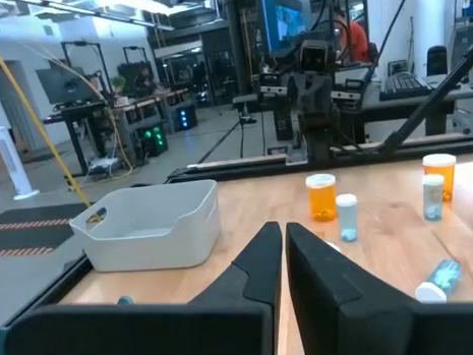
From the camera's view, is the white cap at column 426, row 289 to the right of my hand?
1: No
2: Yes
2
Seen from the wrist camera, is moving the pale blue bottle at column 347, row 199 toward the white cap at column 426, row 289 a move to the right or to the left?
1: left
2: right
2
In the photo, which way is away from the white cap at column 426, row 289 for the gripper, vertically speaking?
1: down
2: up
2
